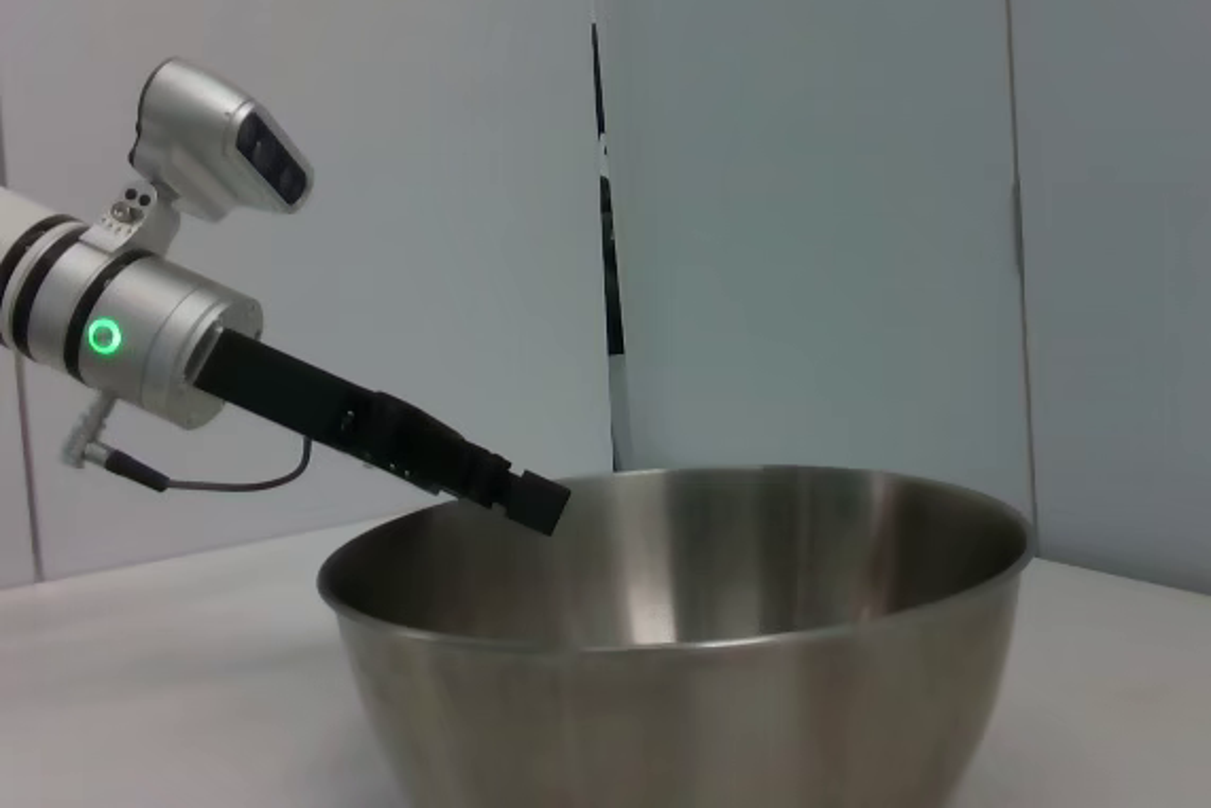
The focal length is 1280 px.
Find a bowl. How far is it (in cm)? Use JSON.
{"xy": [717, 686], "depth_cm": 31.1}
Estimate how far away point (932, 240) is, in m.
0.753
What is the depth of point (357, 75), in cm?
86.9
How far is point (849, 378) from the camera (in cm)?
82.6
